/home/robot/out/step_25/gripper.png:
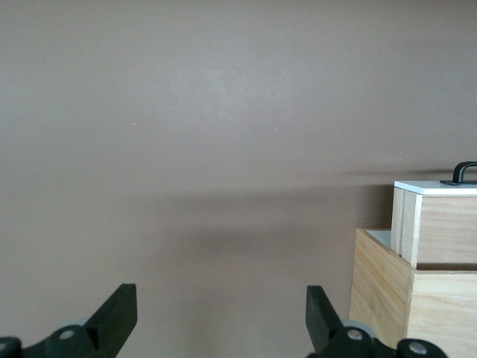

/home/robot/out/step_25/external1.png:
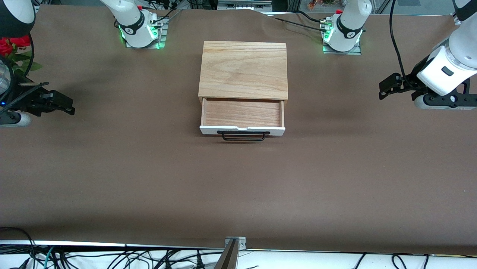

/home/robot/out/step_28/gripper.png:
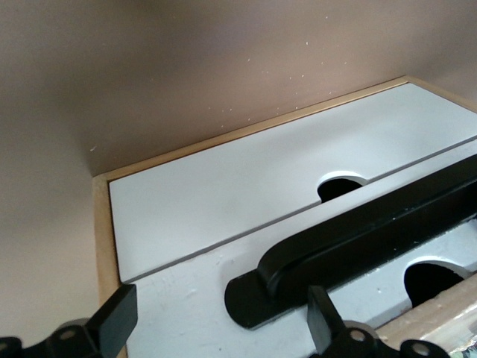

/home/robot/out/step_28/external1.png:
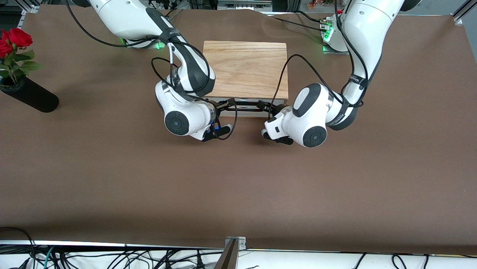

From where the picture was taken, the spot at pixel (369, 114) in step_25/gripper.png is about 58 centimetres away.
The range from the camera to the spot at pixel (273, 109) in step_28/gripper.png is 28 centimetres.
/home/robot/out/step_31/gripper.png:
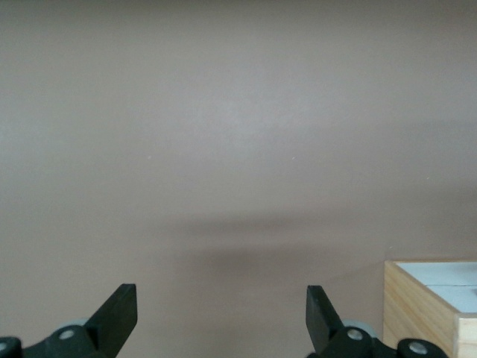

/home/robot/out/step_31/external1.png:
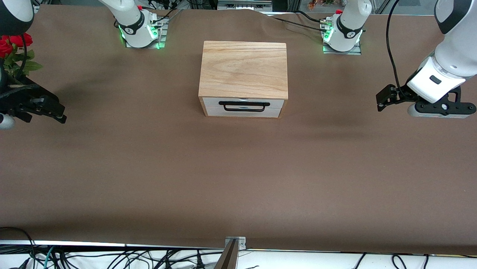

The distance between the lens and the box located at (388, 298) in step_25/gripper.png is 49 centimetres.
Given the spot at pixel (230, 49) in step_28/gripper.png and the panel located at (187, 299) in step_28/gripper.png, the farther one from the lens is the spot at pixel (230, 49) in step_28/gripper.png.
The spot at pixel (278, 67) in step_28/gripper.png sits 25 centimetres from the camera.
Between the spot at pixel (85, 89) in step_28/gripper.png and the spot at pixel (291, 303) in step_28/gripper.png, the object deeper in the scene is the spot at pixel (85, 89) in step_28/gripper.png.
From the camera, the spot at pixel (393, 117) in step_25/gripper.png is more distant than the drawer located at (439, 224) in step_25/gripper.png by 14 centimetres.
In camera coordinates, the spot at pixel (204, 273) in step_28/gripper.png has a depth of 19 centimetres.
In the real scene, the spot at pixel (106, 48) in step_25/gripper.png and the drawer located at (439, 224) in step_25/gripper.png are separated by 65 centimetres, point to point.
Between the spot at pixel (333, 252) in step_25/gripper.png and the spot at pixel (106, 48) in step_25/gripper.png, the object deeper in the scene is the spot at pixel (333, 252) in step_25/gripper.png.
